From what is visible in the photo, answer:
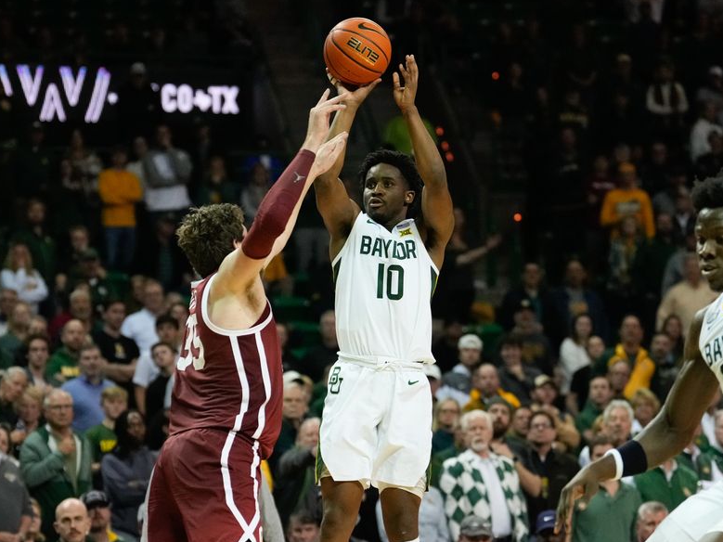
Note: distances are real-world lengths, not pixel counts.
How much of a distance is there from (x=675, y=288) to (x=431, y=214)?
888 cm

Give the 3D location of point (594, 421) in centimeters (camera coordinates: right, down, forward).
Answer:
(214, 139, 1317)

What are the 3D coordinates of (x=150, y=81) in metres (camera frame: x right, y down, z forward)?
(-2.77, -2.49, 18.83)

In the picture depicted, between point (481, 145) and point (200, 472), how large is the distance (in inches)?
558

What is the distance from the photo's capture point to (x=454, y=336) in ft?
50.6

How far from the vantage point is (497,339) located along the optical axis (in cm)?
1575

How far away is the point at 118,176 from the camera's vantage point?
16620 mm

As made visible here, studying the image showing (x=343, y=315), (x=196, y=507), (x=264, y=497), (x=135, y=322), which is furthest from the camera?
(x=135, y=322)

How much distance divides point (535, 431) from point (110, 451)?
3.63 meters

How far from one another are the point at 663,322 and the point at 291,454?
602cm

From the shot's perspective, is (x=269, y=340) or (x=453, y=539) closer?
(x=269, y=340)

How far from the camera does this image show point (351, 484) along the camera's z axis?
7.47m

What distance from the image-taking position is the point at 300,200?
651 centimetres

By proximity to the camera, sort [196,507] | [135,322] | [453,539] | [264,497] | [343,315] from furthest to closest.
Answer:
1. [135,322]
2. [453,539]
3. [264,497]
4. [343,315]
5. [196,507]

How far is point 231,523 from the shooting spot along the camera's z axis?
21.4 ft

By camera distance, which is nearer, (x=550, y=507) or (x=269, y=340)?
(x=269, y=340)

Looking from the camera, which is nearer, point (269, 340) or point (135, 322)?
point (269, 340)

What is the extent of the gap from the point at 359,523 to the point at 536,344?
14.8ft

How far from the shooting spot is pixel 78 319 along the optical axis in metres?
13.7

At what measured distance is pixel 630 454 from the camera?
658 cm

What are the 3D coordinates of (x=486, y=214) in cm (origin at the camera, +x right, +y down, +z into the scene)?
(165, -74, 1890)

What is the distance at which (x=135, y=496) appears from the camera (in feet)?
37.6

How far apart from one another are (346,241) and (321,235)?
9543mm
